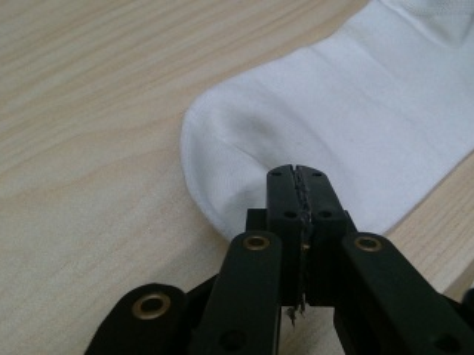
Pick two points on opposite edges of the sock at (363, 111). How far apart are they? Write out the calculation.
Actual span ≈ 7.9 cm
Opposite edges: (325, 40), (415, 205)
Span in pixels = √((415 - 325)² + (205 - 40)²) = 188 px
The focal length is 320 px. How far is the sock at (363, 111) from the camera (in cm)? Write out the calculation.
Depth = focal length · actual span / span in pixels = 320 · 7.9 / 188 = 13.4 cm
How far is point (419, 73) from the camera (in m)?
0.145
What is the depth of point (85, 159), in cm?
11.7
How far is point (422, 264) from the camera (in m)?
0.111
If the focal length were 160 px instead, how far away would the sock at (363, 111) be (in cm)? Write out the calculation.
Depth = focal length · actual span / span in pixels = 160 · 7.9 / 188 = 6.7 cm
